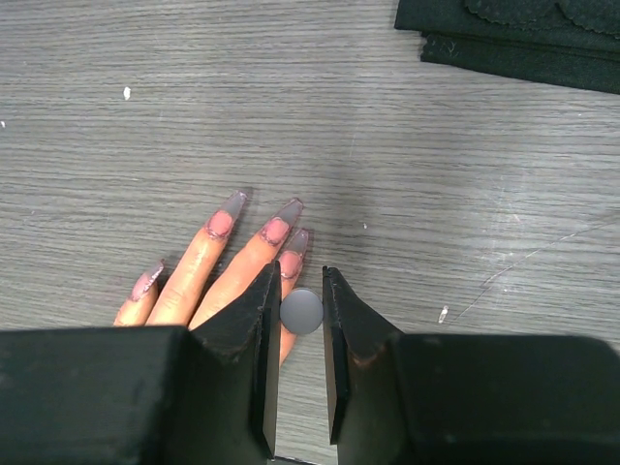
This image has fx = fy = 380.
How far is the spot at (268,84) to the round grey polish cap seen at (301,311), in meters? 0.11m
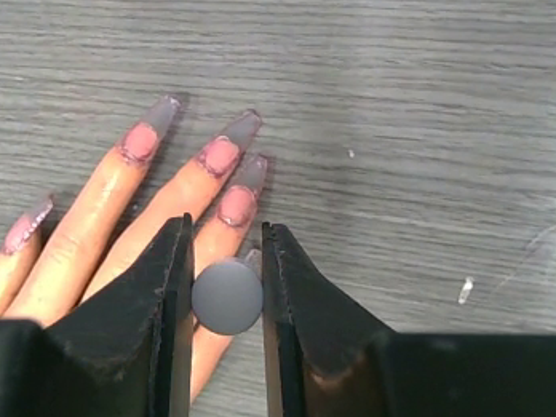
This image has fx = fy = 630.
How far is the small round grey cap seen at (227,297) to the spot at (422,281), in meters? 0.09m
